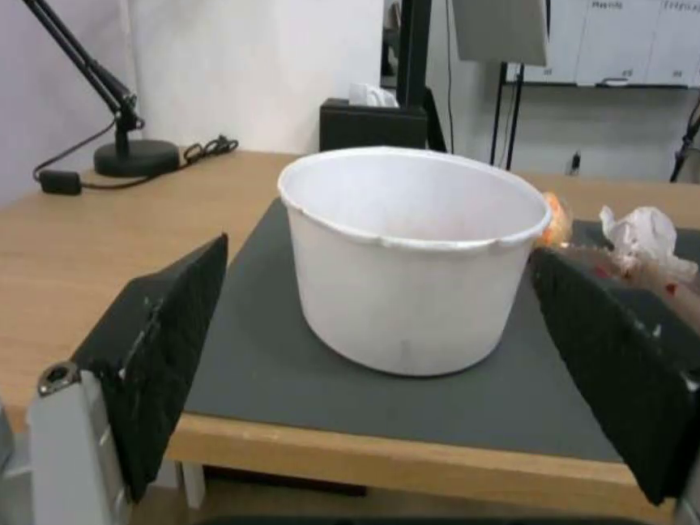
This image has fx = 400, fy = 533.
### How far away does the white round bowl near (412, 251) sit from the point where this was shot? No need to be exact. Answer in a sentence.
Its depth is about 256 mm.

### How far away does pixel (167, 516) sit from the point where this was shot? No need to be exact. Answer in a sentence.
Its depth is about 1097 mm.

### How far away does pixel (211, 59) sit from the point where this was shot? No need to be exact. Answer in a sentence.
Its depth is about 839 mm.

### How far away does pixel (399, 467) sit from the point where this was shot? No need to be exact. Answer in a sentence.
Its depth is about 263 mm.

### How far away does pixel (667, 81) sit from the point where this was shot? No need to be exact. Answer in a sentence.
Its depth is about 2646 mm.

### How far away does pixel (49, 460) sit from the point where this was shot? No need to be exact. Answer in a sentence.
Its depth is about 62 mm.

